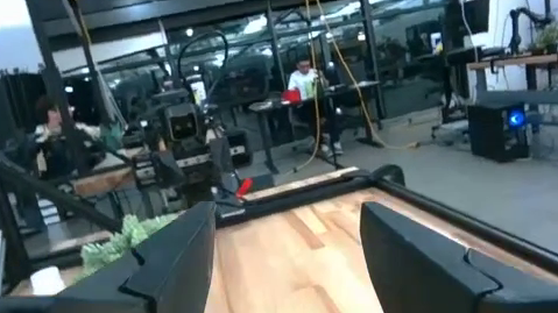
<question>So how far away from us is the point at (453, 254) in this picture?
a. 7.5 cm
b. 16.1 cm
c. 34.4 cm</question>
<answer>a</answer>
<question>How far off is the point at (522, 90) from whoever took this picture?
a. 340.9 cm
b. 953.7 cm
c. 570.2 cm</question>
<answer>a</answer>
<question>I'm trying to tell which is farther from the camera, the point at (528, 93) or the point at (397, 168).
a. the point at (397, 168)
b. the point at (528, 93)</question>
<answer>b</answer>
